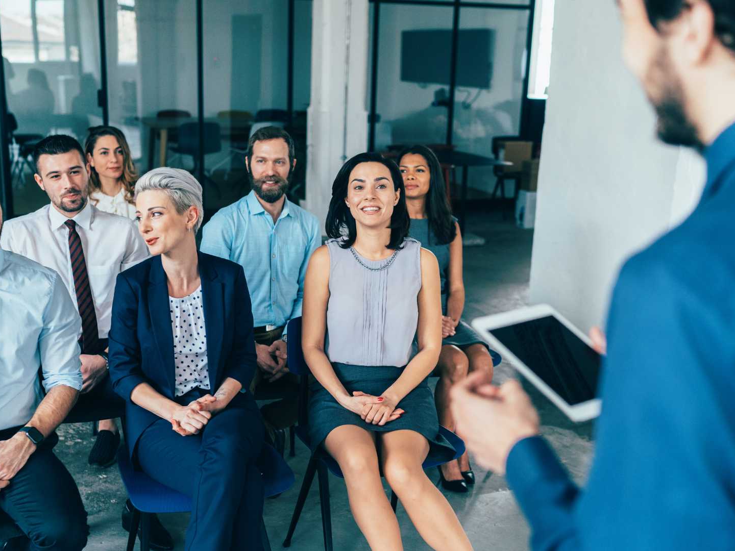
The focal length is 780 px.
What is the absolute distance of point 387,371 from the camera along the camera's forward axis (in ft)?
9.69

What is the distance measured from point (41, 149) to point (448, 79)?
7.46 metres

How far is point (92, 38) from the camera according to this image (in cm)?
927

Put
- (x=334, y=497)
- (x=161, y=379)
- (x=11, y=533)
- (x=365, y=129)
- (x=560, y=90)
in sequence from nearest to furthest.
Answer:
(x=11, y=533), (x=161, y=379), (x=334, y=497), (x=560, y=90), (x=365, y=129)

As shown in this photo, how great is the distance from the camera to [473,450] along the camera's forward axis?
102 cm

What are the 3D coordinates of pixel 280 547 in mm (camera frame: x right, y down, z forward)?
(-323, 1014, 2914)

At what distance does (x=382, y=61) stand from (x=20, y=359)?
8178mm

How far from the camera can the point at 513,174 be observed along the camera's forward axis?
10.3 meters

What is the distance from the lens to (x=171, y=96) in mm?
9578

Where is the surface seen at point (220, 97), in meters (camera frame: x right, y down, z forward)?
(-1.84, -2.22, 9.71)

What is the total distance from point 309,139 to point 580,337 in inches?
298

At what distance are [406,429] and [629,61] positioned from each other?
2040 millimetres

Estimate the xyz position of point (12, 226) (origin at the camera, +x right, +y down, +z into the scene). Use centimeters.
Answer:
(-153, -21, 331)

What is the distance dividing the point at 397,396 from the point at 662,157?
181 cm

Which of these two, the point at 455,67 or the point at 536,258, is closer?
the point at 536,258

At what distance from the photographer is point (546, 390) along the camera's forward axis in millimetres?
1231

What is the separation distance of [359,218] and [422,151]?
96 centimetres

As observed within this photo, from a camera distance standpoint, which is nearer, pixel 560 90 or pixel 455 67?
pixel 560 90

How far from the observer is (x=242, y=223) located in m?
3.63

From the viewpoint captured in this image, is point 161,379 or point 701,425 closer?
point 701,425

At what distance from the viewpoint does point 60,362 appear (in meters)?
2.52

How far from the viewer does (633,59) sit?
2.78ft

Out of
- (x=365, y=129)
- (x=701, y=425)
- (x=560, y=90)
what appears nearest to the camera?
(x=701, y=425)
